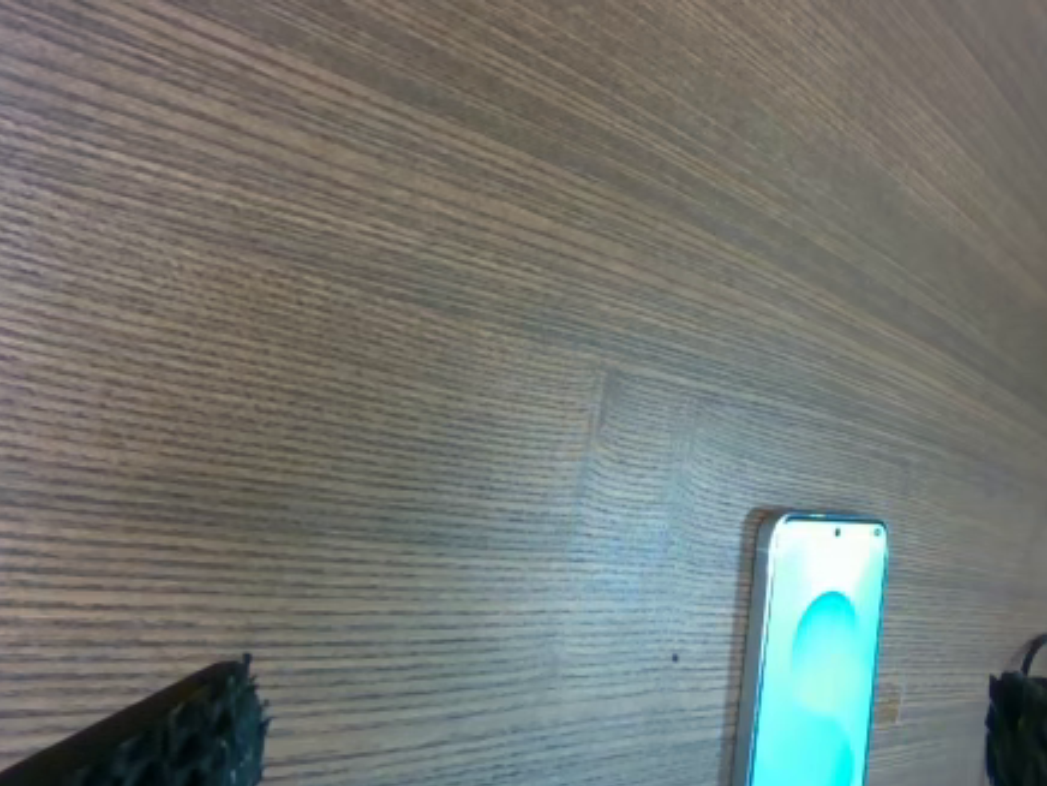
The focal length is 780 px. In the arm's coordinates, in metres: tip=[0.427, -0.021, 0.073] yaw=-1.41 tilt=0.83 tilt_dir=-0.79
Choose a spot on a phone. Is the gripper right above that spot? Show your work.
Phone: at (822, 551)
Going straight down, the gripper lands at: (349, 591)
Gap right in the image ≈ 0.160 m
Gap up in the image ≈ -0.007 m (as if seen from straight overhead; perspective puts the point's pixel above the landing spot)
Image right, in the arm's axes = (cos(yaw), sin(yaw)) = (cos(-1.41), sin(-1.41)) = (0.160, -0.987)
Image up, in the arm's axes = (-sin(yaw), cos(yaw)) = (0.987, 0.160)
Move = gap right * image right + gap up * image up = 0.160 * (0.160, -0.987) + (-0.007) * (0.987, 0.160) = (0.019, -0.159) m
New position = tip + move = (0.427, -0.021) + (0.019, -0.159) = (0.446, -0.180) m
Distance to move = sqrt(0.019^2 + (-0.159)^2) = 0.160 m
Lined up (within 0.02 m)? 0.160 >= 0.02, so no
